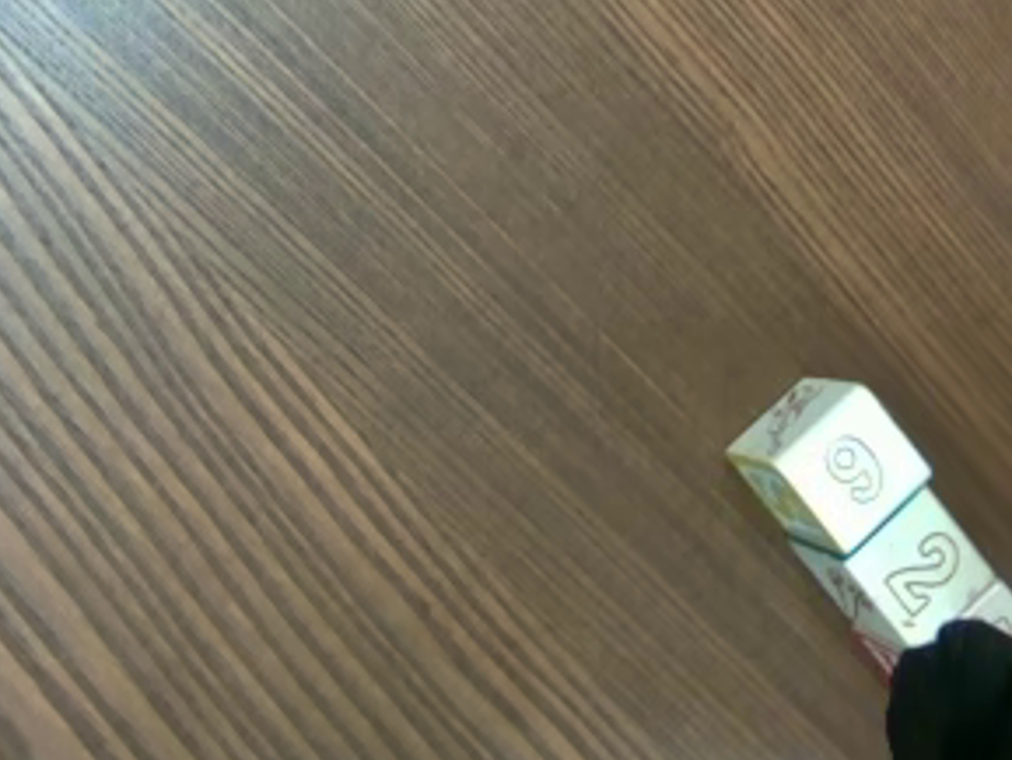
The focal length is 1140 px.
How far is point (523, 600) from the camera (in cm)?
29.0
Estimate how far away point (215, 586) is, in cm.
27.9
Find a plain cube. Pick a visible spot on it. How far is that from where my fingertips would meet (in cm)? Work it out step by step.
Where the fingertips would meet: pixel (367, 684), depth ≈ 9.5 cm
Plain cube: pixel (831, 460), depth ≈ 27.1 cm
Ahead = object depth - fingertip depth = 27.1 - 9.5 = 17.6 cm
Right of the fingertips ≈ 10.9 cm
Down from the fingertips ≈ 0.9 cm
Straight-line distance = √(ahead² + right² + down²) = √(17.6² + 10.9² + 0.9²) = 20.7 cm
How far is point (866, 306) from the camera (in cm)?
30.5
